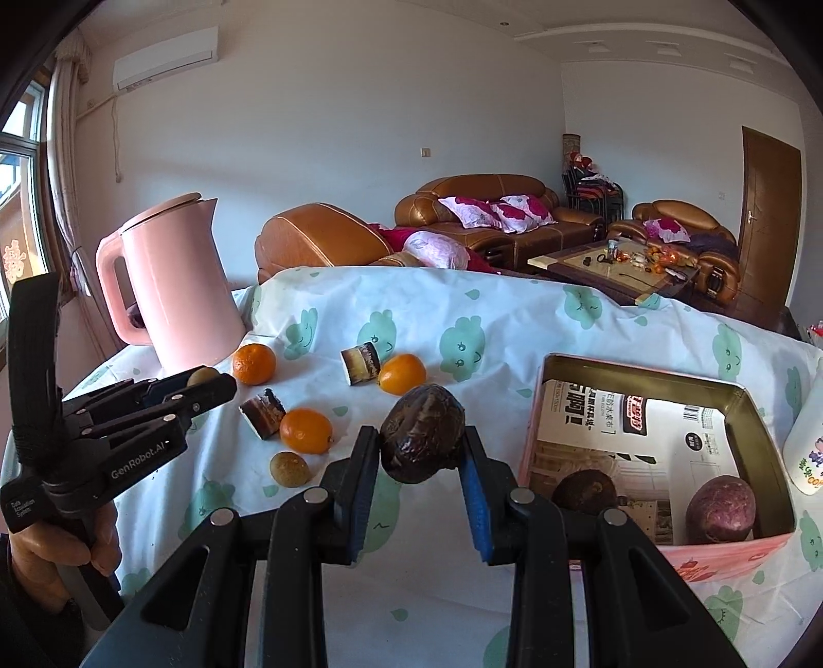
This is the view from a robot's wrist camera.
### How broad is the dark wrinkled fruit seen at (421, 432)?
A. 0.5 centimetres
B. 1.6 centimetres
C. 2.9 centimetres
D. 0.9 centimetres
C. 2.9 centimetres

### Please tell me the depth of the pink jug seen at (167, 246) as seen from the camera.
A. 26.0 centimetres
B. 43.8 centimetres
A. 26.0 centimetres

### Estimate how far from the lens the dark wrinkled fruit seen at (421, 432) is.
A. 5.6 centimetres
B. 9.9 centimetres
B. 9.9 centimetres

